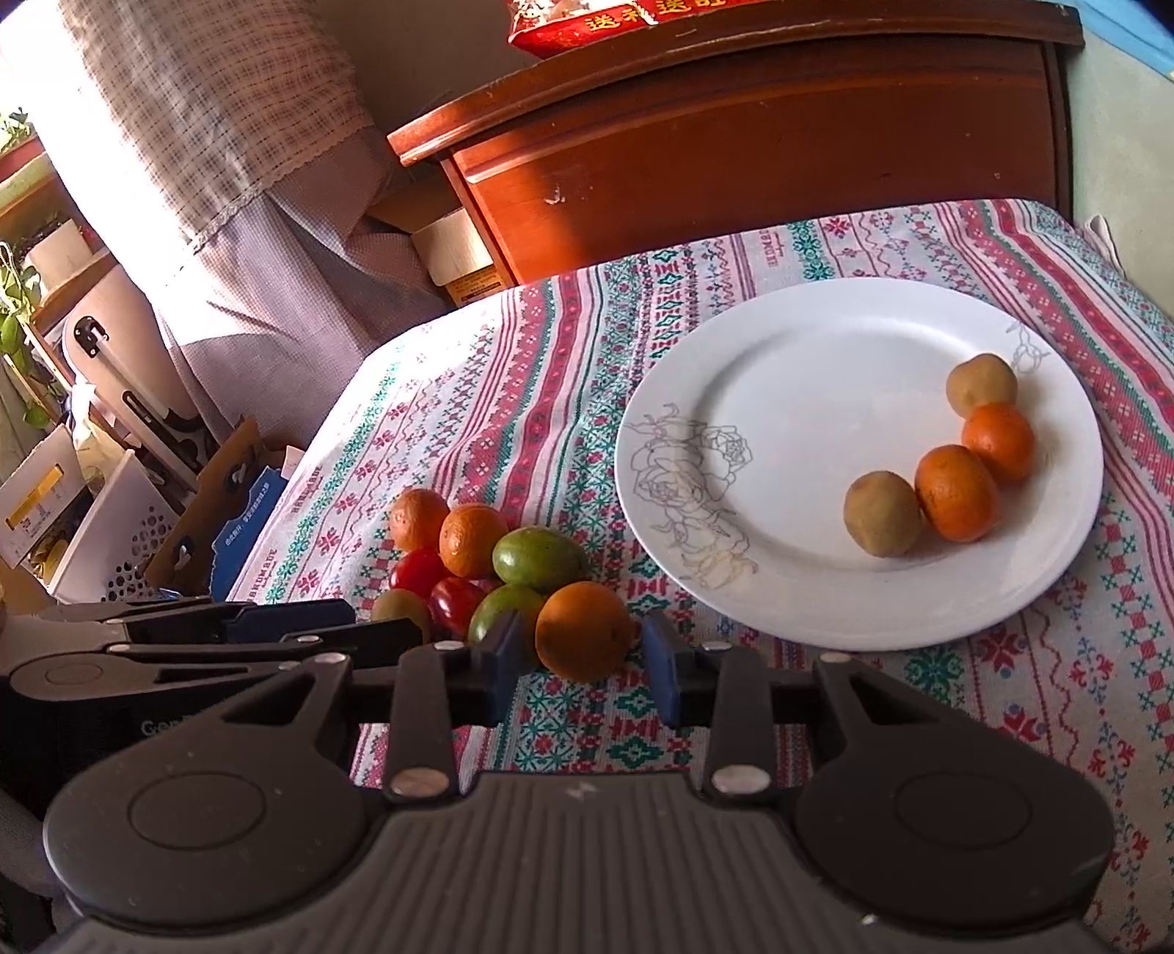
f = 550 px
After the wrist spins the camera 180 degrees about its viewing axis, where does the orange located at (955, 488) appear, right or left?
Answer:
left
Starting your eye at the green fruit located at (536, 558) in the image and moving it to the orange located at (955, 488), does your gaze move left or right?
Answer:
right
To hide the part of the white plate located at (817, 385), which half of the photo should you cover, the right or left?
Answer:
right
